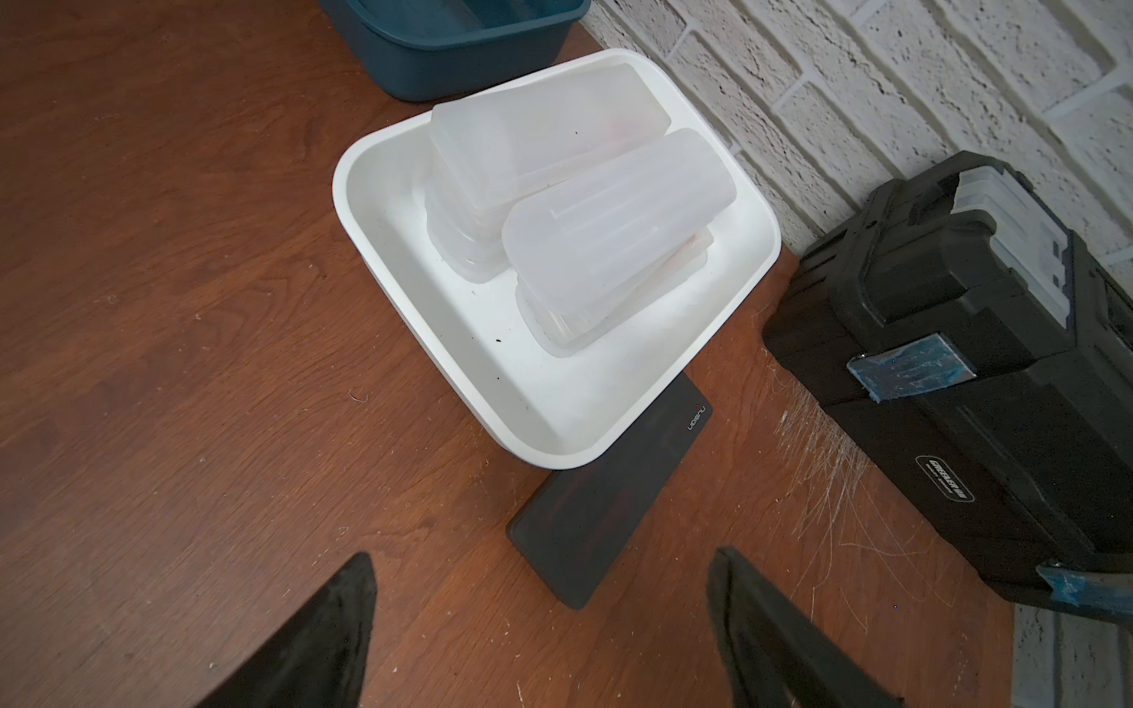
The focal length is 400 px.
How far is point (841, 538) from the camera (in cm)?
39.3
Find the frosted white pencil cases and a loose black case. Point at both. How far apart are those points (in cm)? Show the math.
Frosted white pencil cases: pixel (612, 215), depth ≈ 28.5 cm
Loose black case: pixel (612, 504), depth ≈ 29.0 cm
Difference across the image ≈ 19.6 cm
Depth difference = 29.0 - 28.5 = 0.5 cm
Distance = √(difference across the image² + depth difference²) = √(19.6² + 0.5²) = 19.6 cm
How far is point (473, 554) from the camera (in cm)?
27.1
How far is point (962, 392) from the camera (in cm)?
31.3
